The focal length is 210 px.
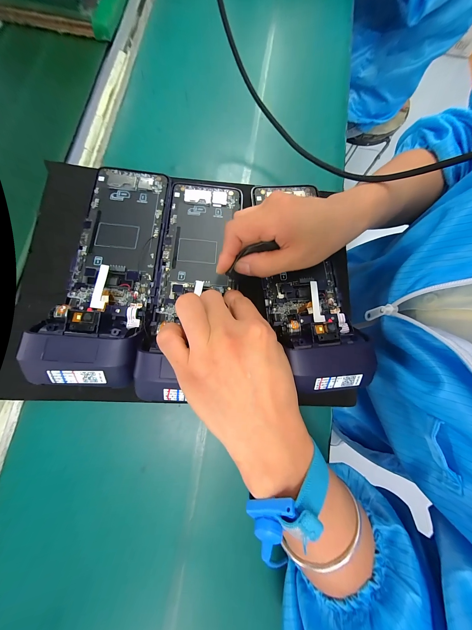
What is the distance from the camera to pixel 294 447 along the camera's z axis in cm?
13.6

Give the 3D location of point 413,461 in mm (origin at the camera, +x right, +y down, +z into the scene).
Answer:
(145, 120, 174)

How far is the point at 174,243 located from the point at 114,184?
0.302ft

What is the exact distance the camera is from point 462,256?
6.44 inches

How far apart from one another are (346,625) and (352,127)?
0.909 m

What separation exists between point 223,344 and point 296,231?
10.7cm

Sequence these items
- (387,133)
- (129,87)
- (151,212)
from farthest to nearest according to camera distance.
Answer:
(387,133) → (129,87) → (151,212)

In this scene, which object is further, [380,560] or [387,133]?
[387,133]

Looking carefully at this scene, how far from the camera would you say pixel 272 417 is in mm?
133

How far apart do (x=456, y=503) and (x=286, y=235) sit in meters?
0.221

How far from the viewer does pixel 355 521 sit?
0.148 meters

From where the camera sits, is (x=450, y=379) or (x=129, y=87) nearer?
(x=450, y=379)

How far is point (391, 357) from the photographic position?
200 mm

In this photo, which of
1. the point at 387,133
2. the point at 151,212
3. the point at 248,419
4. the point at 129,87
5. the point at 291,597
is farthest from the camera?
the point at 387,133

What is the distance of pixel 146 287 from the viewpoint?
0.691 ft

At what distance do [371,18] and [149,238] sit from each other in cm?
72.2

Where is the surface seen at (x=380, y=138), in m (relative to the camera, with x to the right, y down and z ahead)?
(0.462, -0.564, 0.683)

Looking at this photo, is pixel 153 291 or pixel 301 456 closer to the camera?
pixel 301 456

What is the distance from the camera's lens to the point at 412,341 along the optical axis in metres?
0.176

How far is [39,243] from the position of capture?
0.218 m

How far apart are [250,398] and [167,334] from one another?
0.067 m

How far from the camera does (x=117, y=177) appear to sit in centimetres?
23.0

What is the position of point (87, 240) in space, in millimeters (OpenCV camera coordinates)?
(-149, -75, 214)
